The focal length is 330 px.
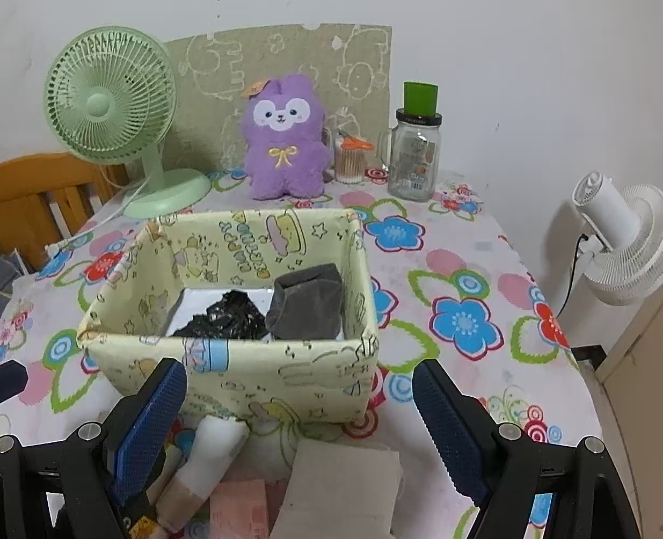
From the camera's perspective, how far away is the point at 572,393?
0.788ft

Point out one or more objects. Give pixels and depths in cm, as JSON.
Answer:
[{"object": "white roll", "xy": [210, 449], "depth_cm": 19.3}, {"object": "yellow cartoon-print fabric box", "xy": [114, 304], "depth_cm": 20.8}, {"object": "grey sock", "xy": [307, 304], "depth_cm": 25.2}, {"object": "folded beige cloth", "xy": [339, 492], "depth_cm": 17.1}]

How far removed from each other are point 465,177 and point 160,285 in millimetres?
574

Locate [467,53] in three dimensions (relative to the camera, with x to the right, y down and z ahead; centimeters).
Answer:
(26.1, -39.4, 47.6)

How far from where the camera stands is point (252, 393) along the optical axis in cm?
19.5

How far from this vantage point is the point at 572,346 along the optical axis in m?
1.026

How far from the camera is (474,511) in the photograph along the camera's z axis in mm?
172

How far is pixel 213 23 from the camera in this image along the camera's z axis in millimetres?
441

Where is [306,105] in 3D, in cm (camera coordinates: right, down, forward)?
(-3.6, -26.4, 48.6)

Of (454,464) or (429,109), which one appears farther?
(429,109)

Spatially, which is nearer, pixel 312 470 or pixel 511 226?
pixel 312 470

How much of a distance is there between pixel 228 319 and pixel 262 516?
6.36 inches

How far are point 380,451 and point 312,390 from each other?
6.7cm

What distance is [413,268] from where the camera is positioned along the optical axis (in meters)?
0.382

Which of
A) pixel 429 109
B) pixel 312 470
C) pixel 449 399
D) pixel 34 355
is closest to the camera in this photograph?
pixel 449 399

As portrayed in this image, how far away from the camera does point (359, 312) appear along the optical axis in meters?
0.202

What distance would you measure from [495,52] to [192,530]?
2.543 feet

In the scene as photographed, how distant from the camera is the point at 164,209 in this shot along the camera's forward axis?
48.6 cm
